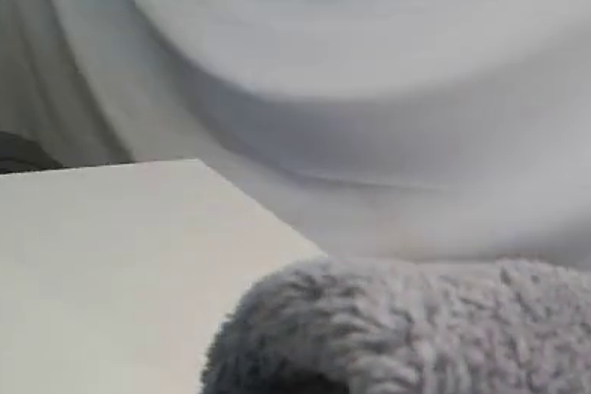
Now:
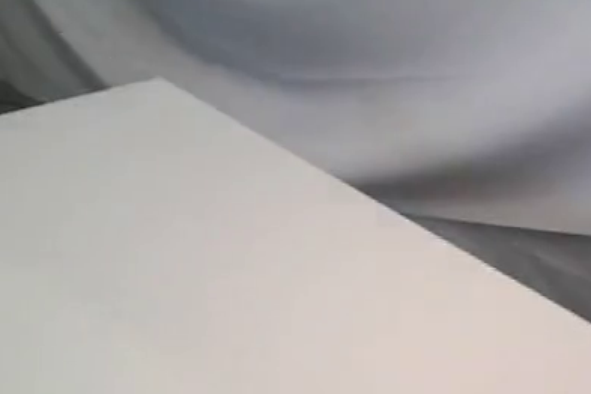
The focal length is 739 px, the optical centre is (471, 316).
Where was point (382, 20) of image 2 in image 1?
[393, 136]
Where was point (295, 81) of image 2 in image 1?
[308, 177]
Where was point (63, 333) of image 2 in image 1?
[92, 351]
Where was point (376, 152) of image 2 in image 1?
[371, 245]
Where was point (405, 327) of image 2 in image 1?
hidden
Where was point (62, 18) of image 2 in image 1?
[107, 98]
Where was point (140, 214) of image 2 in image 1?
[166, 266]
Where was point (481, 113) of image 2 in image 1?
[468, 222]
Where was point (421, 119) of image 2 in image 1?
[415, 221]
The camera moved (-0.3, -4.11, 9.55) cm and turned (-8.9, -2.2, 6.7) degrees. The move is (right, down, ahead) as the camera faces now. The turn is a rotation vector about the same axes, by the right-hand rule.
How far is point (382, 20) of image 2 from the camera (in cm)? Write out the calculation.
In image 1: (393, 136)
Lens distortion: small
With the camera's turn undone = (393, 136) rotated by (8.9, 2.2, -6.7) degrees = (390, 19)
Parallax in x = 390 - 382 = 8 px, too small to triangulate
Depth ≈ 84.5 cm
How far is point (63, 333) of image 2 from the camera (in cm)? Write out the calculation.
In image 1: (92, 351)
Lens distortion: small
With the camera's turn undone = (92, 351) rotated by (8.9, 2.2, -6.7) degrees = (127, 278)
Parallax in x = 127 - 63 = 64 px
Pixels from centre = 127 - 471 = -344 px
Depth = (focal length × move right - pixels from centre × move ahead) / parallax = (739 × (-0.3) - (-344) × 9.55) / 64 = (-221.7 - (-3285.2)) / 64 = 3063.5 / 64 = 47.9 cm
